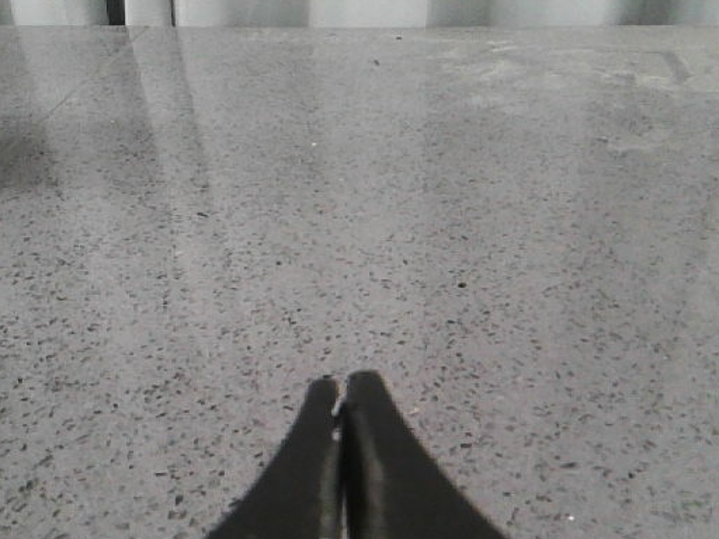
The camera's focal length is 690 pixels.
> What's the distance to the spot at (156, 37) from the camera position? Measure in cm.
58.3 cm, roughly.
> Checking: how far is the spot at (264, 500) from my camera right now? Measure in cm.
The camera is 7.7 cm from the spot at (264, 500).
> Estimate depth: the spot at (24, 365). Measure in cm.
About 22.9 cm.
